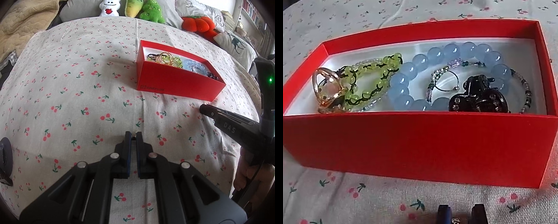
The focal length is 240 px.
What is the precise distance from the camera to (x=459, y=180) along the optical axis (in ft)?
0.401

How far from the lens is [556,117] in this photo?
0.248 ft

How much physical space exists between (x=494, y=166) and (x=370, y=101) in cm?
8.1

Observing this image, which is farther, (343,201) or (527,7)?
(527,7)

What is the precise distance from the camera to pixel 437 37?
6.50 inches

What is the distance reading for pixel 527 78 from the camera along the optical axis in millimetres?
123

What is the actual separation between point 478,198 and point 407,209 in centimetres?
4.0

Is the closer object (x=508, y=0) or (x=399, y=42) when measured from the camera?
(x=399, y=42)

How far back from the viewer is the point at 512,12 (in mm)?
251

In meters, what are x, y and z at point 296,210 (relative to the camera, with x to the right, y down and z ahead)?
(-0.093, 0.065, 0.143)

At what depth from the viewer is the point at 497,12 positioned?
0.253m

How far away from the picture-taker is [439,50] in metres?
0.154

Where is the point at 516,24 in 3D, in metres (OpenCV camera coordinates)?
(0.060, -0.060, 0.140)

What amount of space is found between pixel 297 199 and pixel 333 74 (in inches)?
3.68

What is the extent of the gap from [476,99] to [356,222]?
9.8 cm

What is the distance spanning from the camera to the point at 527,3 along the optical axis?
0.867 feet

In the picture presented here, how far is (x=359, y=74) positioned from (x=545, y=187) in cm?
14.0

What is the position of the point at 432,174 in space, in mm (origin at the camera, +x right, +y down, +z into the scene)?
(6, 34, 125)

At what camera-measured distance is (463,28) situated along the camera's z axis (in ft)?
0.508

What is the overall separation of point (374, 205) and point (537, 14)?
0.264m

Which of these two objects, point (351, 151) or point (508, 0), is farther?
point (508, 0)

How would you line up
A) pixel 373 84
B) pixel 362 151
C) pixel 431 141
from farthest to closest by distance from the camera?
pixel 373 84 → pixel 362 151 → pixel 431 141

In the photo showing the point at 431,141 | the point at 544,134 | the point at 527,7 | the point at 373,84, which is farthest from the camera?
the point at 527,7
